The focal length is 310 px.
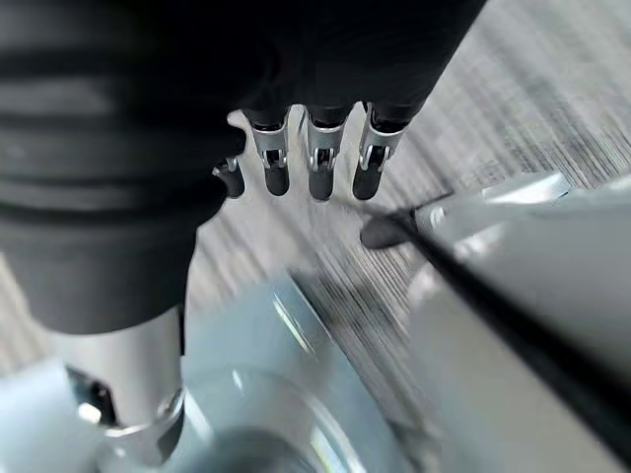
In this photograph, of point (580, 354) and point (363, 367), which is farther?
point (363, 367)

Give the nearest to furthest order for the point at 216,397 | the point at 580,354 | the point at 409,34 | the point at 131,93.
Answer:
1. the point at 131,93
2. the point at 409,34
3. the point at 580,354
4. the point at 216,397

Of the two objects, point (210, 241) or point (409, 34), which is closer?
point (409, 34)

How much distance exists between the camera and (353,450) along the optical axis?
429mm

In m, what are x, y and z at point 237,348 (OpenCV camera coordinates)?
(-0.081, 0.125, 0.393)

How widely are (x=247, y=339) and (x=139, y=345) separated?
358 mm

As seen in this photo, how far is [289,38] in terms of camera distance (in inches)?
2.46

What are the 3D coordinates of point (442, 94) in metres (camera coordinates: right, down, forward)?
(0.237, -0.262, 0.527)

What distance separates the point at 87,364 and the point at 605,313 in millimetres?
243

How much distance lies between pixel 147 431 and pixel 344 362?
488mm

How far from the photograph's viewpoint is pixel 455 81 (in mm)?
520

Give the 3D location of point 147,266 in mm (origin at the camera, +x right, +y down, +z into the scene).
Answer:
(-31, 3, 64)

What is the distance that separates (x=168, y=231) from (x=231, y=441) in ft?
1.034

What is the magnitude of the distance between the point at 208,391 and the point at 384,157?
29.0cm

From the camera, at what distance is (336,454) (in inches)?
15.85

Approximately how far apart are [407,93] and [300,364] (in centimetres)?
42.8

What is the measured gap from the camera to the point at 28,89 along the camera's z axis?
0.042 m

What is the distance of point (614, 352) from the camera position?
16.0cm

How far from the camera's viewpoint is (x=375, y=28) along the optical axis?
67 mm

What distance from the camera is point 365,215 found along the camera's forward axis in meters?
0.587

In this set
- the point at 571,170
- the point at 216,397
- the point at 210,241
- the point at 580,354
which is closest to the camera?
the point at 580,354

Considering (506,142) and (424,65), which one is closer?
(424,65)

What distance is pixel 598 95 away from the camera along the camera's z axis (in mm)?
473
